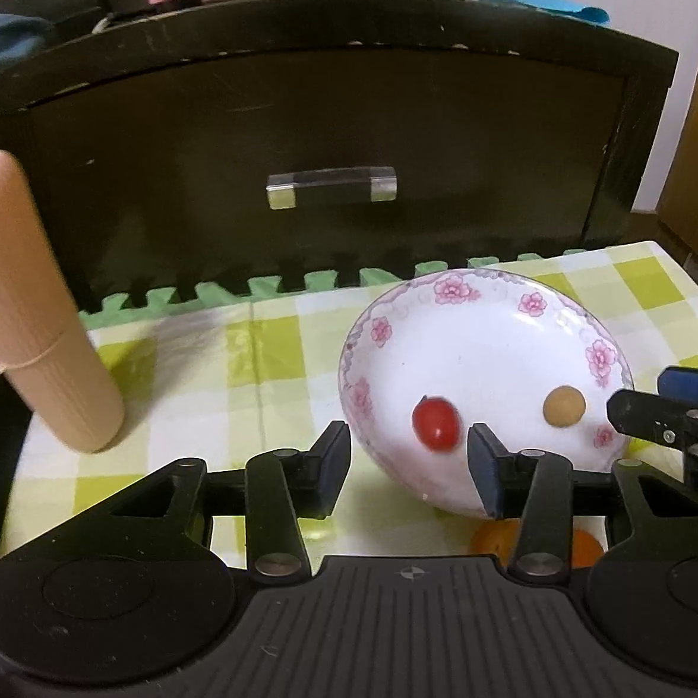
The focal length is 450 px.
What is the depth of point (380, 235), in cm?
35.2
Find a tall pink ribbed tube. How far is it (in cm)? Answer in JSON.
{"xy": [81, 410], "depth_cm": 20.5}
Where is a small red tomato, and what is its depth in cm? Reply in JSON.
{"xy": [434, 416], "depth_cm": 24.5}
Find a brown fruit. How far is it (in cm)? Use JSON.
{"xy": [562, 407], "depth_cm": 25.9}
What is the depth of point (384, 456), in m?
0.23
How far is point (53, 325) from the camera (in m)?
0.17
